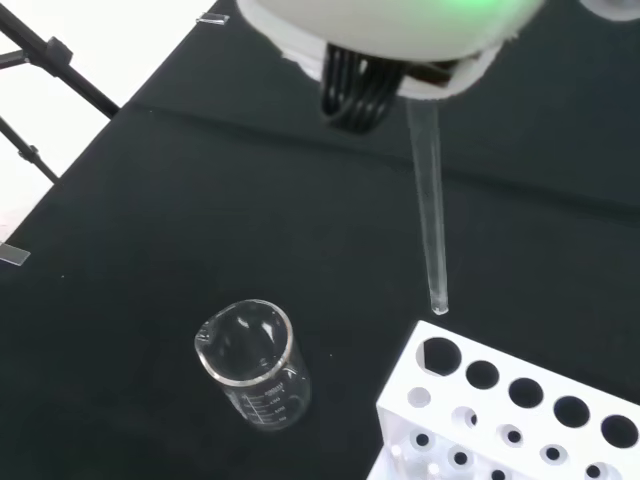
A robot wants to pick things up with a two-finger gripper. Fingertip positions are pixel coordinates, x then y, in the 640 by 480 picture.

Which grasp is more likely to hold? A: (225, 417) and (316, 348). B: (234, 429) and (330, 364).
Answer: A

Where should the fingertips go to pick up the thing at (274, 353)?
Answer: [[200, 388], [306, 329]]

